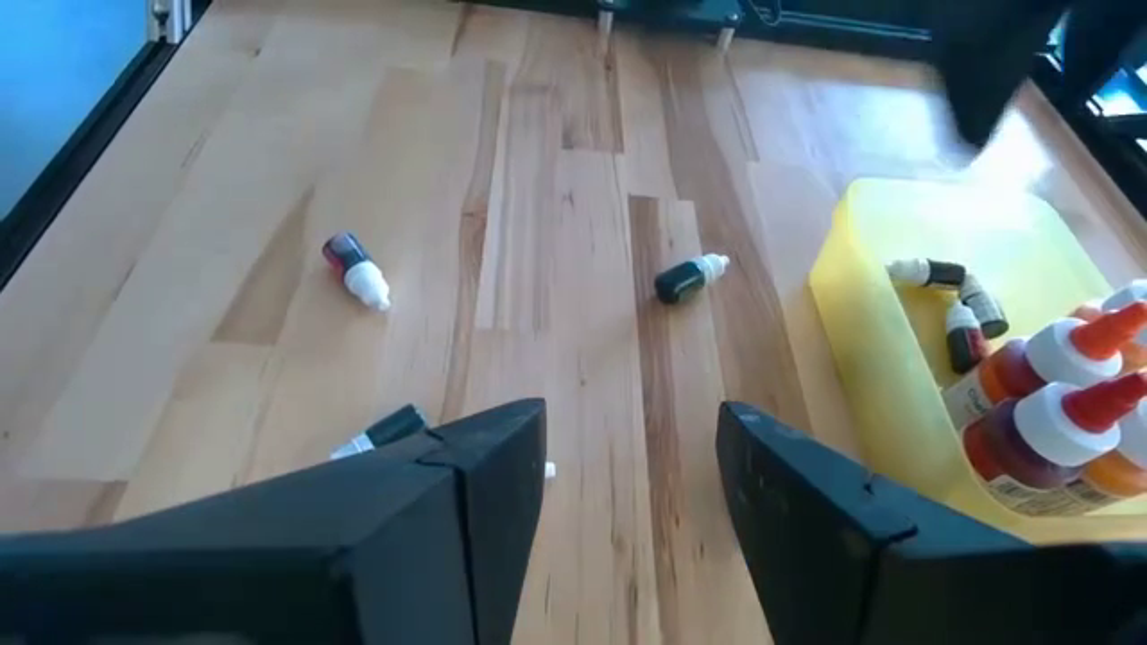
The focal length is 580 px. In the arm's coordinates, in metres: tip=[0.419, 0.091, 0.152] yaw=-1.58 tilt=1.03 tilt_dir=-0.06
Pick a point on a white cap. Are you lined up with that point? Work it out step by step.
White cap: pixel (1061, 441)
Going straight down, the gripper lands at: (577, 612)
Offset right in the picture ≈ 0.163 m
Offset up in the picture ≈ 0.040 m
Picture right, in the arm's axes = (cos(yaw), sin(yaw)) = (cos(-1.58), sin(-1.58)) = (-0.009, -1.000)
Picture up, in the arm's axes = (-sin(yaw), cos(yaw)) = (1.000, -0.009)
Move = offset right * picture right + offset up * picture up = 0.163 * (-0.009, -1.000) + 0.040 * (1.000, -0.009) = (0.039, -0.163) m
New position = tip + move = (0.419, 0.091) + (0.039, -0.163) = (0.458, -0.072) m
Length of the move = sqrt(0.039^2 + (-0.163)^2) = 0.168 m
Lined up (within 0.02 m)? 0.168 >= 0.02, so no
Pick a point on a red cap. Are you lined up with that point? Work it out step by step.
Red cap: pixel (1097, 404)
Going straight down, the gripper lands at: (577, 612)
Offset right in the picture ≈ 0.172 m
Offset up in the picture ≈ 0.049 m
Picture right, in the arm's axes = (cos(yaw), sin(yaw)) = (cos(-1.58), sin(-1.58)) = (-0.009, -1.000)
Picture up, in the arm's axes = (-sin(yaw), cos(yaw)) = (1.000, -0.009)
Move = offset right * picture right + offset up * picture up = 0.172 * (-0.009, -1.000) + 0.049 * (1.000, -0.009) = (0.047, -0.172) m
New position = tip + move = (0.419, 0.091) + (0.047, -0.172) = (0.466, -0.081) m
Length of the move = sqrt(0.047^2 + (-0.172)^2) = 0.178 m
Lined up (within 0.02 m)? 0.178 >= 0.02, so no
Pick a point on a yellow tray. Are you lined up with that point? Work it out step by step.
Yellow tray: pixel (990, 230)
Going straight down, the gripper lands at: (577, 612)
Offset right in the picture ≈ 0.239 m
Offset up in the picture ≈ 0.203 m
Picture right, in the arm's axes = (cos(yaw), sin(yaw)) = (cos(-1.58), sin(-1.58)) = (-0.009, -1.000)
Picture up, in the arm's axes = (-sin(yaw), cos(yaw)) = (1.000, -0.009)
Move = offset right * picture right + offset up * picture up = 0.239 * (-0.009, -1.000) + 0.203 * (1.000, -0.009) = (0.201, -0.241) m
New position = tip + move = (0.419, 0.091) + (0.201, -0.241) = (0.620, -0.150) m
Length of the move = sqrt(0.201^2 + (-0.241)^2) = 0.314 m
Lined up (within 0.02 m)? 0.314 >= 0.02, so no
